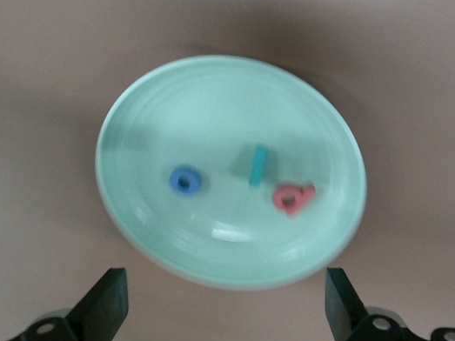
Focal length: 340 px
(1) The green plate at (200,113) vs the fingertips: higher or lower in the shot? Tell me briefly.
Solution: The green plate at (200,113) is higher in the shot.
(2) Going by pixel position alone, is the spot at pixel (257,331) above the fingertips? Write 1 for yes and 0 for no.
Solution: 0.
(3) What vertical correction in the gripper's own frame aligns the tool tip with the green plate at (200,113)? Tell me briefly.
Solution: It's 0.080 m up in the gripper's frame.
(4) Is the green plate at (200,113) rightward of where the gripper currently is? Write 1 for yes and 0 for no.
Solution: 0
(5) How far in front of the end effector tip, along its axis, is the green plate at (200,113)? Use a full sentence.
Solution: For the fingertips to be even with the green plate at (200,113), the arm must advance 0.089 m.
